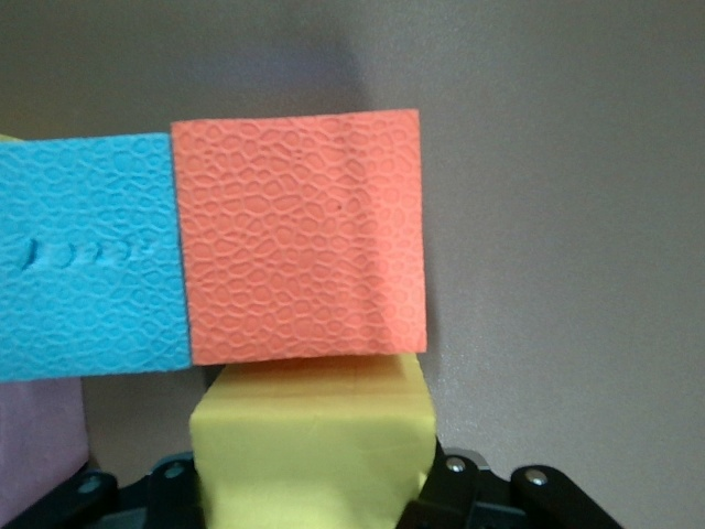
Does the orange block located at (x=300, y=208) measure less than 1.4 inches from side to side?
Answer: No.
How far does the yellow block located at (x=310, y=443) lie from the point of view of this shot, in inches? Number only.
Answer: 4.2
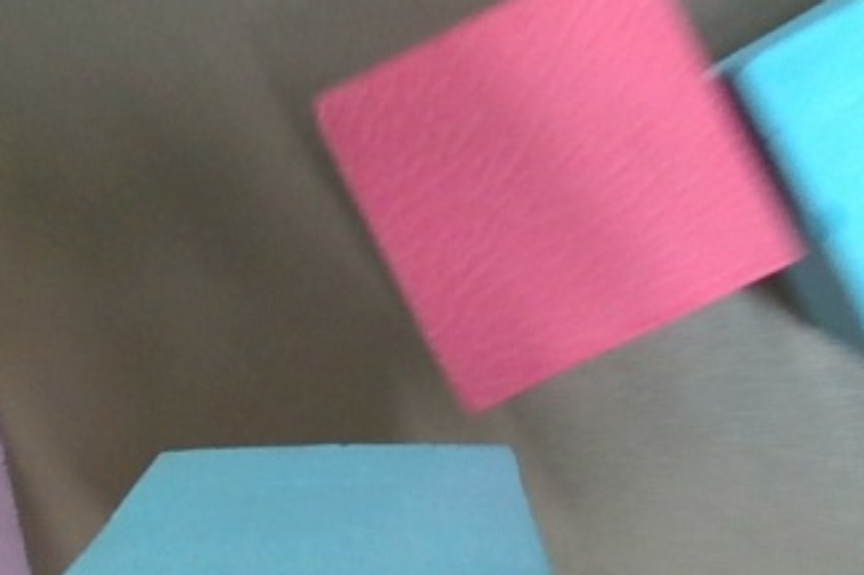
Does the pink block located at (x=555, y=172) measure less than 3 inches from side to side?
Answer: Yes.
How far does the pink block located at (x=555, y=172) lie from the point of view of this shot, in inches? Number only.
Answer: 6.5
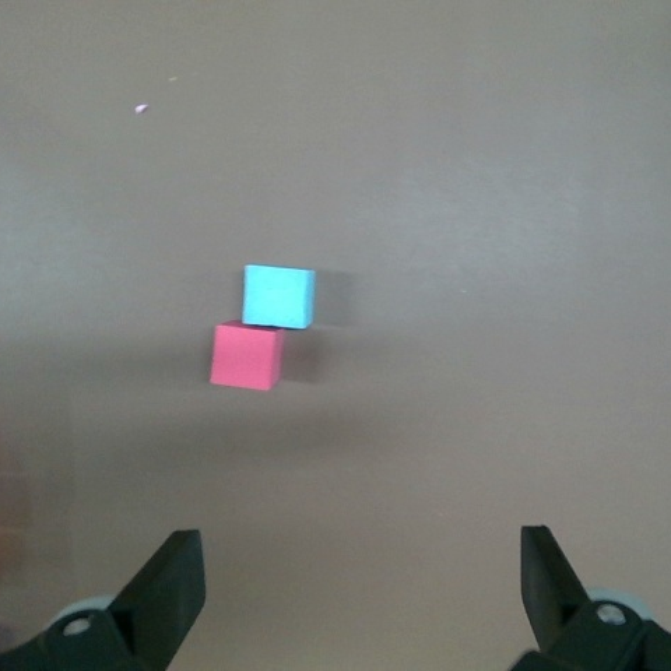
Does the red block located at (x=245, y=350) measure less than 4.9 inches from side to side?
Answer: Yes.
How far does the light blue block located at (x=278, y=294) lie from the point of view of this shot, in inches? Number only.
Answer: 21.0
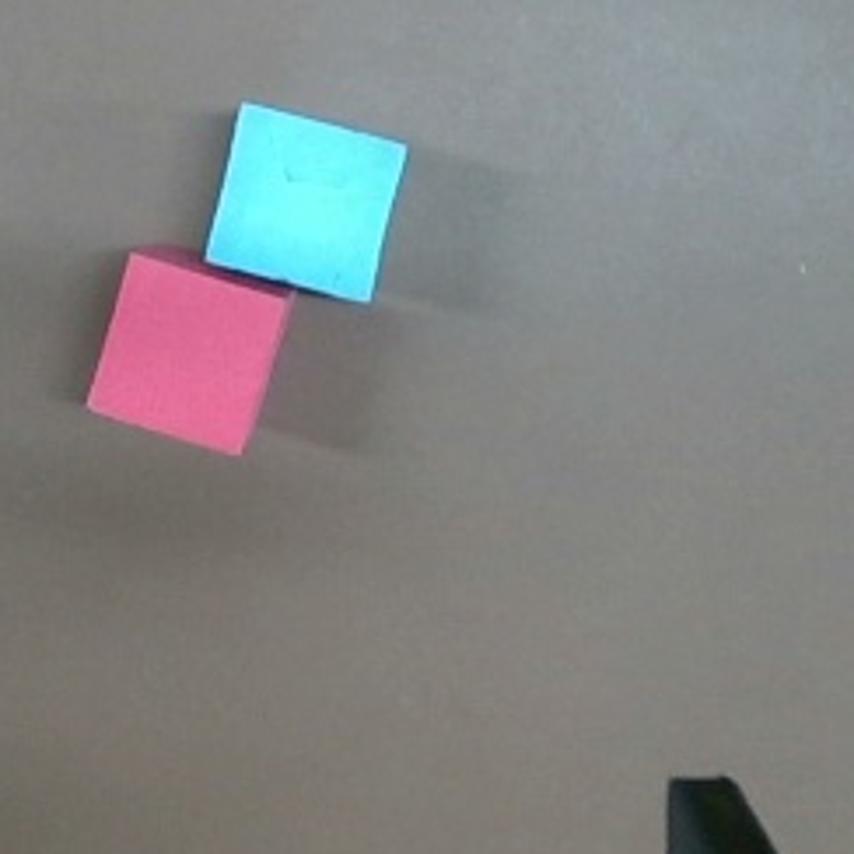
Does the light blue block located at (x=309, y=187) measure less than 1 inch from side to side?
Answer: No.
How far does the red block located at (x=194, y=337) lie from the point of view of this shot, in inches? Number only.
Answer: 19.2
